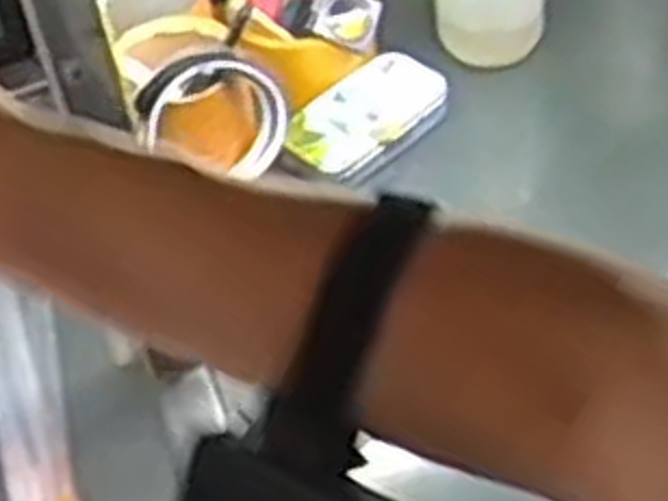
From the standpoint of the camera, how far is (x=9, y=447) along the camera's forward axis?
0.783m

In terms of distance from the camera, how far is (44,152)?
0.461 meters

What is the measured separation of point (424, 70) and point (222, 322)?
0.527m

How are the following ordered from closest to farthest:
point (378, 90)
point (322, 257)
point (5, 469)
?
point (322, 257)
point (5, 469)
point (378, 90)

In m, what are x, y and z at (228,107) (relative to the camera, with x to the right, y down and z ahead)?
(-0.065, -0.088, 0.868)

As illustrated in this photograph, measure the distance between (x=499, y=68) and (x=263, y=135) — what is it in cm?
21.5

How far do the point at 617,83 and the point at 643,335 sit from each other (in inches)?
24.62

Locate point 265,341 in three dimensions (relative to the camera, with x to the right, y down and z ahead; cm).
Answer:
(-2.2, 2.9, 45.6)

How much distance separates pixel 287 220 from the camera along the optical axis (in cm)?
45.5

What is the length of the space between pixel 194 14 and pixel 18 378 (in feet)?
0.853

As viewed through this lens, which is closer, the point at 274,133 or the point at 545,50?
the point at 274,133

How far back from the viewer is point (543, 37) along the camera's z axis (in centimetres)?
97.9

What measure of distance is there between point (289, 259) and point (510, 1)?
519mm

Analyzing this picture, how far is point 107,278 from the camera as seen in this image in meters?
0.462

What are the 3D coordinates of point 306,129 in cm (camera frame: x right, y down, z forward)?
(-1.8, -8.0, 92.6)

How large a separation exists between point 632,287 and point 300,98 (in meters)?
0.566

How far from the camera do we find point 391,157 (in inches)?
36.16

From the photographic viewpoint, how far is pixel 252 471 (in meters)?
0.436

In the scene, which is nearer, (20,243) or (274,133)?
(20,243)

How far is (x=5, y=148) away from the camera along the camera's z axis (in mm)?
459

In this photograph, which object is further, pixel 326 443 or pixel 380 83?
pixel 380 83

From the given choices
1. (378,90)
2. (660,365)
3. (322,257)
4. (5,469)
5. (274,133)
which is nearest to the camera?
(660,365)

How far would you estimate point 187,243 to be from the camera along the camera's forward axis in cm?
45.8
